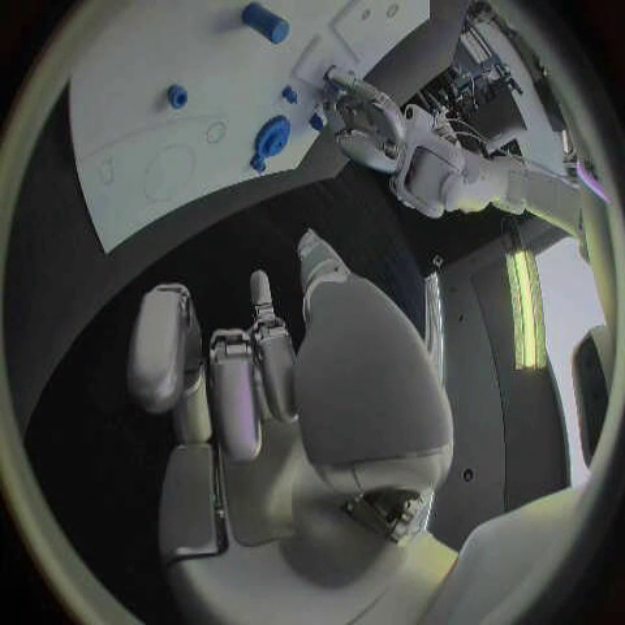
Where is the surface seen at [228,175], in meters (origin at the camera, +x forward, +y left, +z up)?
(0.216, 0.119, 0.165)

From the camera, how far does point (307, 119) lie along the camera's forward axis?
23.0 centimetres

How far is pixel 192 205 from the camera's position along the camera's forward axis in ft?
0.688

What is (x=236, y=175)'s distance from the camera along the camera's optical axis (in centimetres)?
22.9

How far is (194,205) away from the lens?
0.215 metres

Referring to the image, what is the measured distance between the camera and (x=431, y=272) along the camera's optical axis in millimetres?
2300

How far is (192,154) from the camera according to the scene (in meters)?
0.135

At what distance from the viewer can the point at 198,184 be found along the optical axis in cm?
18.0

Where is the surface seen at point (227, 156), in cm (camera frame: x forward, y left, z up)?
(18.3, 10.7, 16.6)

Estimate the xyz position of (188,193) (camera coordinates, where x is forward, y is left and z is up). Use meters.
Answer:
(0.176, 0.156, 0.125)

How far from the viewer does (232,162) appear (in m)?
0.200

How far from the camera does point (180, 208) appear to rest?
0.635ft
